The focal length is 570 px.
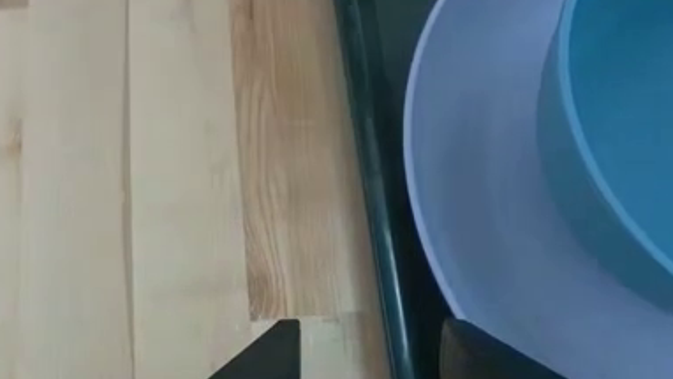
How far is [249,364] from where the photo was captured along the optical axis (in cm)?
8.2

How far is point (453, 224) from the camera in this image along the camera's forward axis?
218 millimetres

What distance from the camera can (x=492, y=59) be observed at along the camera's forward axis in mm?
246

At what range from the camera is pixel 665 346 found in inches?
8.54

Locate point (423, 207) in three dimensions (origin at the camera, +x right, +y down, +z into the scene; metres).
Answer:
(0.031, 0.007, 0.206)

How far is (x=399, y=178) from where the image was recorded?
228mm

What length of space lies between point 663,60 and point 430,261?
0.444 ft

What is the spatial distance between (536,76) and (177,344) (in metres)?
0.185

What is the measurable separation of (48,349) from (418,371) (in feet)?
0.450

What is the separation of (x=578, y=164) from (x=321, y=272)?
0.340 ft

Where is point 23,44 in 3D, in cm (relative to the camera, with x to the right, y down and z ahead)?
(-13.6, -6.2, 24.9)

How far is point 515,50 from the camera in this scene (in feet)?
0.825

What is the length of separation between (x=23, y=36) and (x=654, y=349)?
0.949 feet

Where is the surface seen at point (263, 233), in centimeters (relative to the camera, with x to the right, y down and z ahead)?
(-2.9, 1.8, 22.9)

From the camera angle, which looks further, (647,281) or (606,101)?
(606,101)

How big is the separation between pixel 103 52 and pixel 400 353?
179 millimetres

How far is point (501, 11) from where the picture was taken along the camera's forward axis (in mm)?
249

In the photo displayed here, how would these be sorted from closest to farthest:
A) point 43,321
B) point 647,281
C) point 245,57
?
point 647,281
point 43,321
point 245,57

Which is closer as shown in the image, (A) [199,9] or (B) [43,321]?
(B) [43,321]

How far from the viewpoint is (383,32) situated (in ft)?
0.865

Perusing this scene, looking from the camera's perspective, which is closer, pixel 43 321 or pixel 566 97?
pixel 566 97

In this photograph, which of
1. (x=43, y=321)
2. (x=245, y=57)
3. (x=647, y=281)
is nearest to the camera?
(x=647, y=281)

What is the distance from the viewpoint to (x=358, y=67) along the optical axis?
0.249 meters
